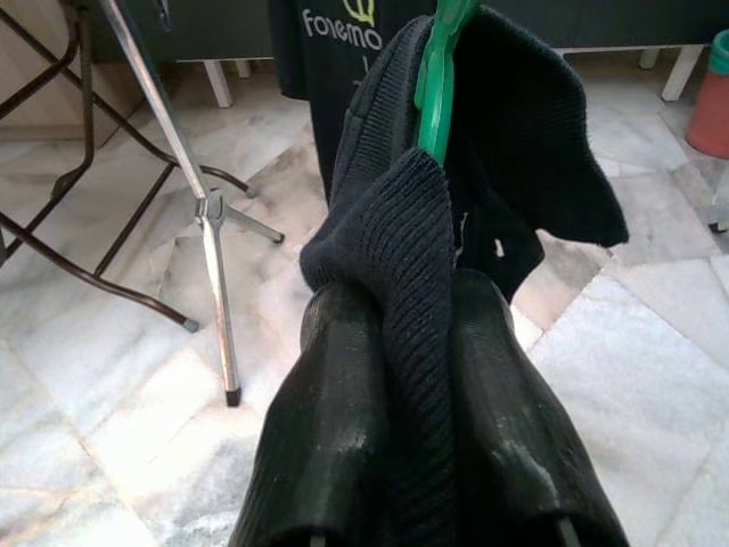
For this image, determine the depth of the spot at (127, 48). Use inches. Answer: Depth: 24.6 in.
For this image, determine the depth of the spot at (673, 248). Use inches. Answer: Depth: 42.0 in.
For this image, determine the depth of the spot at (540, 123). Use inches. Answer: Depth: 4.6 in.
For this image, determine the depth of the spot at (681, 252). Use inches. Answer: Depth: 41.6 in.
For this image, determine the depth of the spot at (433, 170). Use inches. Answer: Depth: 2.8 in.
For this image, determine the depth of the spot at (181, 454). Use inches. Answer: Depth: 32.7 in.
